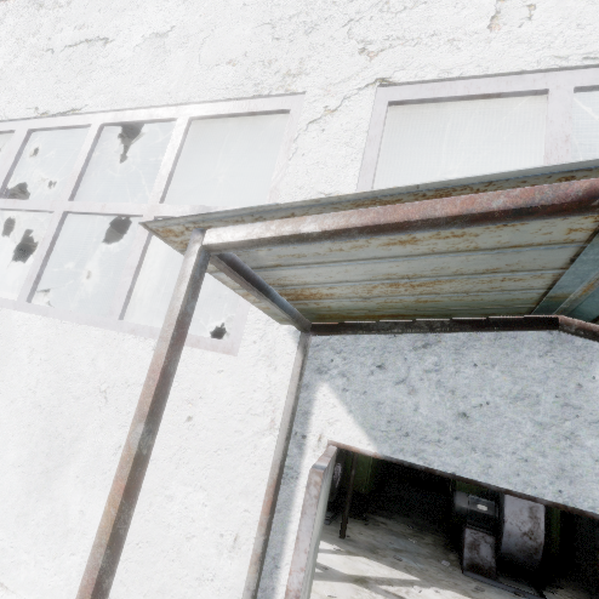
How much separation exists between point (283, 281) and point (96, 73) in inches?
183

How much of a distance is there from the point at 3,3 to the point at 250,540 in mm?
9023

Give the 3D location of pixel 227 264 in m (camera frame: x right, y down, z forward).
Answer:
(-0.30, -0.14, 1.59)

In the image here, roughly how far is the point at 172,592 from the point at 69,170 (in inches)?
432

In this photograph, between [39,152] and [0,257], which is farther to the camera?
[0,257]

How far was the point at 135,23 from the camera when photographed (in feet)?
15.8

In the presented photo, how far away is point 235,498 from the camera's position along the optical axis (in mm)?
2632

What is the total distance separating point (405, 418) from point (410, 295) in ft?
2.83

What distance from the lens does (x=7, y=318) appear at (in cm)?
386

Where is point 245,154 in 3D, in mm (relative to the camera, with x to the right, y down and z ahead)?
(-1126, -2997, 7889)

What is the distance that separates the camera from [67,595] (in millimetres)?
2780

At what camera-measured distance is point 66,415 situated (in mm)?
3266

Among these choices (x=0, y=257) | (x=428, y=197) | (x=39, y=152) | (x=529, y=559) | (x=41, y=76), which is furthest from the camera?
(x=0, y=257)

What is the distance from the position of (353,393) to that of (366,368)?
19cm

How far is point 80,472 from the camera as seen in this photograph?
305 cm

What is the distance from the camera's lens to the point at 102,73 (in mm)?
4695

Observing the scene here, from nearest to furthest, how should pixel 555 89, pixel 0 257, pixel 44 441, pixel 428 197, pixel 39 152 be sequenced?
pixel 428 197, pixel 555 89, pixel 44 441, pixel 39 152, pixel 0 257

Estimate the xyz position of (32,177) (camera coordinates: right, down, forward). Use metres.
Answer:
(-8.14, -3.71, 11.34)

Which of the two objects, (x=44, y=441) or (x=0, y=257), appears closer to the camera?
(x=44, y=441)

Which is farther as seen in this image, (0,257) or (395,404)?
(0,257)

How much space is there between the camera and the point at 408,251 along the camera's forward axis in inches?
61.8

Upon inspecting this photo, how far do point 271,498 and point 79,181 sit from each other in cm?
395

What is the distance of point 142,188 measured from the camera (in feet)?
34.3
